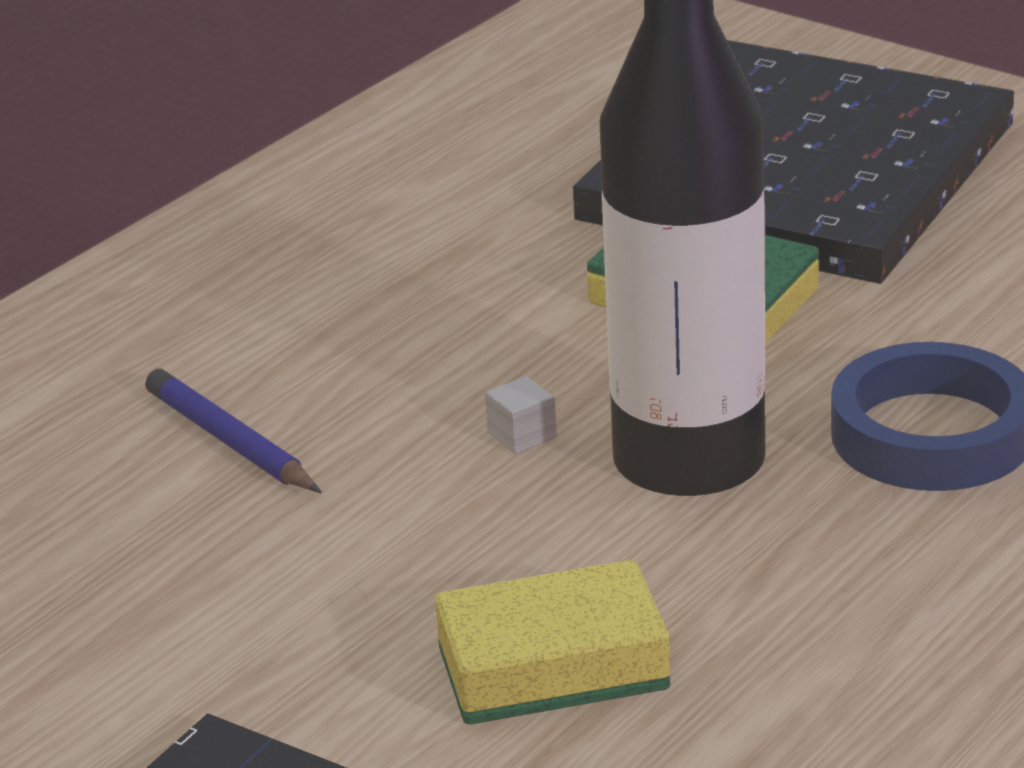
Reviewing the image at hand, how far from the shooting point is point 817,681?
1256mm

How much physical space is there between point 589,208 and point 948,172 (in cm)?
20.4

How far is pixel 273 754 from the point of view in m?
1.218

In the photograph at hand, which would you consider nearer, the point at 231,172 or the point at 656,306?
the point at 656,306

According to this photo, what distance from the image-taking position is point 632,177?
1.301 meters

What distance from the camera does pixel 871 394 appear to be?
1437 millimetres

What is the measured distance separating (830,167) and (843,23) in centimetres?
207.5

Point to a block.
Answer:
(521,414)

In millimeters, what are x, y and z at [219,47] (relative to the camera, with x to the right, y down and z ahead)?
(-379, -436, 3684)

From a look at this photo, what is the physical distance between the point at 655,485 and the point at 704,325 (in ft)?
0.313

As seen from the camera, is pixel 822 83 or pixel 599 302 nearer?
pixel 599 302

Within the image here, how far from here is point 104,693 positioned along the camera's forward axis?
1275mm

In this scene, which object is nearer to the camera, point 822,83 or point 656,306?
point 656,306

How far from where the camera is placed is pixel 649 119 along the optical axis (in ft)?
4.221

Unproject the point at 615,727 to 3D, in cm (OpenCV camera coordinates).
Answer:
(4.5, 14.9, 123.6)

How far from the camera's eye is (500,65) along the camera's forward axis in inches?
70.99

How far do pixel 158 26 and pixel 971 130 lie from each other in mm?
2252

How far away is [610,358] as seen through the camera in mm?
1377
